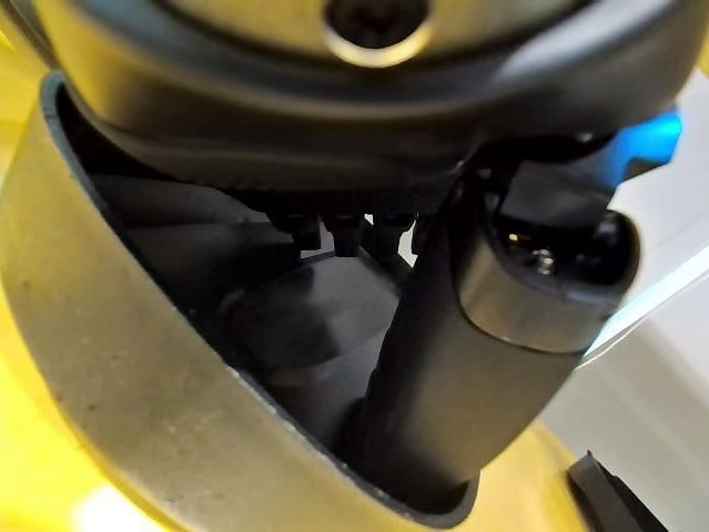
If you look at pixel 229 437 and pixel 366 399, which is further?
pixel 366 399

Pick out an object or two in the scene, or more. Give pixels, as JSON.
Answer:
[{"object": "curved wall", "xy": [132, 377]}]

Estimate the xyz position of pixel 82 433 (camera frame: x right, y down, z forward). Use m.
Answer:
(-0.062, 0.038, 0.077)

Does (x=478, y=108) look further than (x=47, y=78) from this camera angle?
No

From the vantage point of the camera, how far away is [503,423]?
0.072 metres

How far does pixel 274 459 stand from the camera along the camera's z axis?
0.223 ft

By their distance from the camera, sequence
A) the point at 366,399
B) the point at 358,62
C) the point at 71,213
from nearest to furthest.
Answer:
the point at 358,62, the point at 71,213, the point at 366,399

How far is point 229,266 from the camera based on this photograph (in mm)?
128

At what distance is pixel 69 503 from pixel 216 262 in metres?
0.077

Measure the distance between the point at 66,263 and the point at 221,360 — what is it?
0.122 ft

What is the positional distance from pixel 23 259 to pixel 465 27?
94 mm

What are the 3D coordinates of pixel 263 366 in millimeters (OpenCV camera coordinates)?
(-29, 32, 107)

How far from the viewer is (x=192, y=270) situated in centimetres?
11.8

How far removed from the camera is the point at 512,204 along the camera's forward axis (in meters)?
0.058

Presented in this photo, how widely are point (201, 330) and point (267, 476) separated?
0.034 meters

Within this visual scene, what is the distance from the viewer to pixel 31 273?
2.89 inches

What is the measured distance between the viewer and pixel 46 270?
7.2 centimetres

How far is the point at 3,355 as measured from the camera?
3.06 inches
